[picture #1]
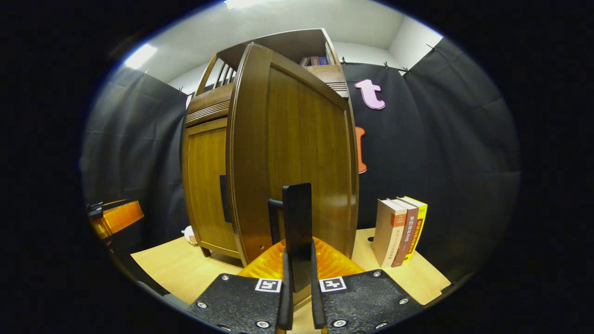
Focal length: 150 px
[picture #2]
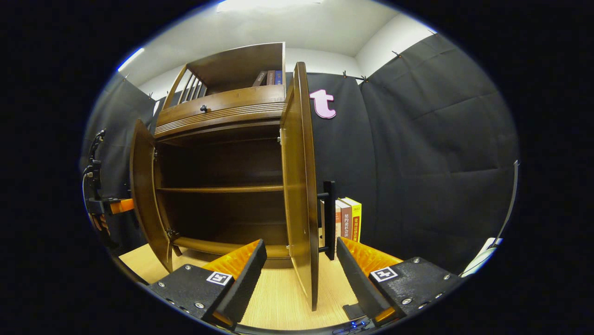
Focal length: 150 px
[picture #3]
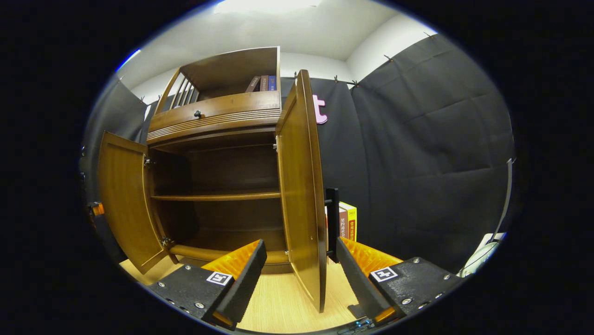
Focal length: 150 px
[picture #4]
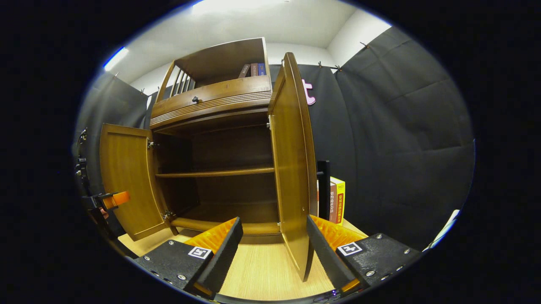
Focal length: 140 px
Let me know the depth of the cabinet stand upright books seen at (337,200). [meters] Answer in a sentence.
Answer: Its depth is about 0.496 meters.
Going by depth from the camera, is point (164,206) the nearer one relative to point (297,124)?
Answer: no
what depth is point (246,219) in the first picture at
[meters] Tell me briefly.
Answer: Around 0.140 meters.
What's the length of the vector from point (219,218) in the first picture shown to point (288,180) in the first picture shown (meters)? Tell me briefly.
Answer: Close to 0.381 meters.
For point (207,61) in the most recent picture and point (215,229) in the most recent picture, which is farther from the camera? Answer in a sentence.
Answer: Point (207,61) in the most recent picture lies farther out.
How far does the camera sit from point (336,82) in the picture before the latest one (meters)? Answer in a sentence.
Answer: That's 1.176 meters.
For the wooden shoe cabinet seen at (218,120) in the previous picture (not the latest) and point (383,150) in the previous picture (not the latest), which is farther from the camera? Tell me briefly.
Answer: Point (383,150) in the previous picture (not the latest), by depth.
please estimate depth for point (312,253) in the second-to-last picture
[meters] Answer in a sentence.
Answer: The camera is 0.188 meters from point (312,253) in the second-to-last picture.
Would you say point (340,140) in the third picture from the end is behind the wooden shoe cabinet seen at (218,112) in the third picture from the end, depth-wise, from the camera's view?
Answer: yes
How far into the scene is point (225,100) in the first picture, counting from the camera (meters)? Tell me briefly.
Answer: 0.418 meters or so.
